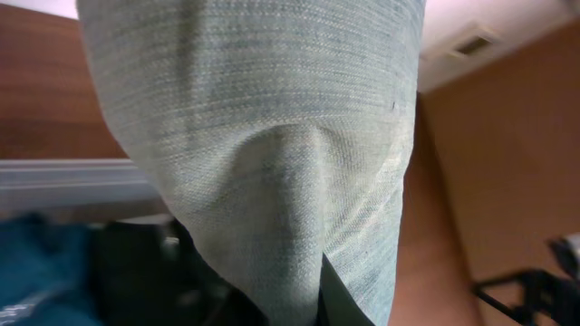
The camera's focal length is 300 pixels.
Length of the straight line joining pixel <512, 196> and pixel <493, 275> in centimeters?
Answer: Close to 22.2 cm.
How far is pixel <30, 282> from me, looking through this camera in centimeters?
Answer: Roughly 24.5 cm from the viewpoint.
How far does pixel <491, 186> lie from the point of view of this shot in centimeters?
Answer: 78.3 cm or so.
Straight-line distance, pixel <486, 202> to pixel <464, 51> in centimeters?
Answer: It's about 40.5 cm.
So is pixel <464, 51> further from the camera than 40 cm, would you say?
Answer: Yes
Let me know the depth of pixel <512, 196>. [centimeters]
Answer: It's roughly 74.7 cm from the lens.
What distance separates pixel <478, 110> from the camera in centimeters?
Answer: Maybe 80.1 cm.
